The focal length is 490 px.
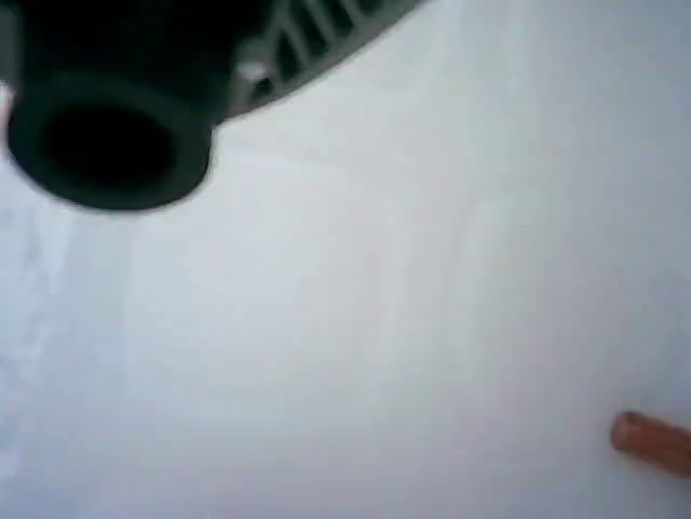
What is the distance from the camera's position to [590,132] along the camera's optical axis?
0.763ft

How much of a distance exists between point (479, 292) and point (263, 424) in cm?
12.8

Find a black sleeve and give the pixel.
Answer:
[108,141]

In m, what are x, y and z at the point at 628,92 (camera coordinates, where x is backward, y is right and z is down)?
(-0.230, 0.135, -0.074)

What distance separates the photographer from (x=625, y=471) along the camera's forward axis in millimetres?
258

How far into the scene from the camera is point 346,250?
239 mm

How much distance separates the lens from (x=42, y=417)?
0.250 m

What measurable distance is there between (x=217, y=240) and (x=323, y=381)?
0.290 ft

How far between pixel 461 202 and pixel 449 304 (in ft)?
0.165

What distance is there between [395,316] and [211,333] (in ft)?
0.304

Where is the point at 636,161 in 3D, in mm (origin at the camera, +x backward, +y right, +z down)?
(-235, 142, -43)

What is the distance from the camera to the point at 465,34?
8.87 inches

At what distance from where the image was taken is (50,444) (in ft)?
0.828

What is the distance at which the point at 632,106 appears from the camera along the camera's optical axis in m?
0.231

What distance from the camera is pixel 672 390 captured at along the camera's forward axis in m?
0.251
